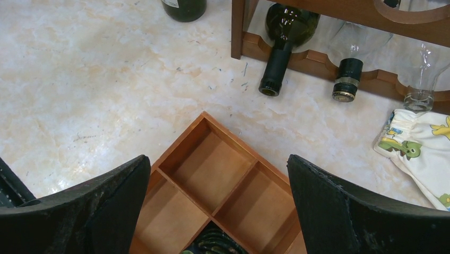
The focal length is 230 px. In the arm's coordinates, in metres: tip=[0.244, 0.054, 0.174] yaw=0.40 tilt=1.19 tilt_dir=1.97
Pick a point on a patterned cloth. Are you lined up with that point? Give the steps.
Patterned cloth: at (413, 143)
Spot straight below the gripper: (220, 183)
Gap right in the picture ≈ 0.246 m
Gap up in the picture ≈ 0.047 m
Picture right, in the arm's axes = (cos(yaw), sin(yaw)) = (cos(0.40), sin(0.40)) = (0.921, 0.389)
Picture up, in the arm's axes = (-sin(yaw), cos(yaw)) = (-0.389, 0.921)
Move = gap right × picture right + gap up × picture up = 0.246 × (0.921, 0.389) + 0.047 × (-0.389, 0.921) = (0.208, 0.139) m
Goal = tip + move = (0.244, 0.054) + (0.208, 0.139) = (0.452, 0.193) m
Length of the move = √(0.208² + 0.139²) = 0.250 m
Lined up (within 0.02 m)? 0.250 ≥ 0.02, so no
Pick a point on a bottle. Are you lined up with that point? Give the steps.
Bottle: at (184, 10)
Spot straight below the gripper: (220, 183)
Gap right in the picture ≈ -0.058 m
Gap up in the picture ≈ 0.257 m
Picture right, in the arm's axes = (cos(yaw), sin(yaw)) = (cos(0.40), sin(0.40)) = (0.921, 0.389)
Picture up, in the arm's axes = (-sin(yaw), cos(yaw)) = (-0.389, 0.921)
Move = gap right × picture right + gap up × picture up = -0.058 × (0.921, 0.389) + 0.257 × (-0.389, 0.921) = (-0.153, 0.214) m
Goal = tip + move = (0.244, 0.054) + (-0.153, 0.214) = (0.091, 0.268) m
Length of the move = √((-0.153)² + 0.214²) = 0.263 m
Lined up (within 0.02 m)? 0.263 ≥ 0.02, so no
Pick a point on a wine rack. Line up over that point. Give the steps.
Wine rack: at (421, 26)
Spot straight below the gripper: (220, 183)
Gap right in the picture ≈ 0.192 m
Gap up in the picture ≈ 0.135 m
Picture right, in the arm's axes = (cos(yaw), sin(yaw)) = (cos(0.40), sin(0.40)) = (0.921, 0.389)
Picture up, in the arm's axes = (-sin(yaw), cos(yaw)) = (-0.389, 0.921)
Move = gap right × picture right + gap up × picture up = 0.192 × (0.921, 0.389) + 0.135 × (-0.389, 0.921) = (0.124, 0.199) m
Goal = tip + move = (0.244, 0.054) + (0.124, 0.199) = (0.368, 0.253) m
Length of the move = √(0.124² + 0.199²) = 0.234 m
Already lined up (within 0.02 m)? 0.234 ≥ 0.02, so no
